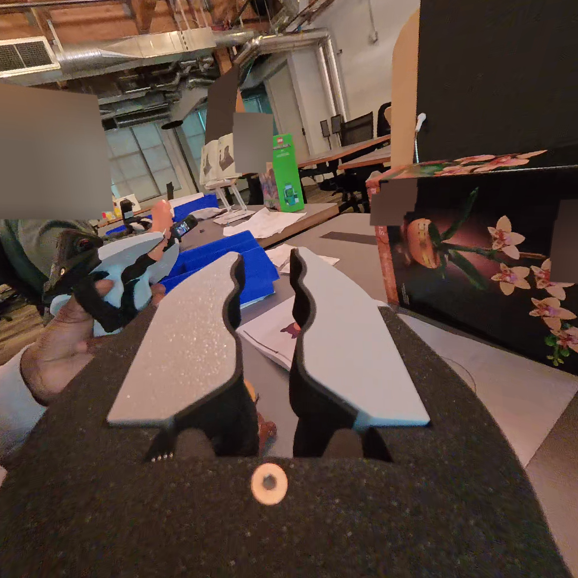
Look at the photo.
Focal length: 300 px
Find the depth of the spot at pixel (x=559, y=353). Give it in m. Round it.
0.29 m
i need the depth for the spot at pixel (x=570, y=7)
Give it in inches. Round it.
11 in
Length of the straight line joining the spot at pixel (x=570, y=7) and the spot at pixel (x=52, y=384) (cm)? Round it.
59 cm
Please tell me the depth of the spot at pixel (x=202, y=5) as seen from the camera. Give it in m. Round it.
4.34 m
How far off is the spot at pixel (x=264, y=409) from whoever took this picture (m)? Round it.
0.35 m
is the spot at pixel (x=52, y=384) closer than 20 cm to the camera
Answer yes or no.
no
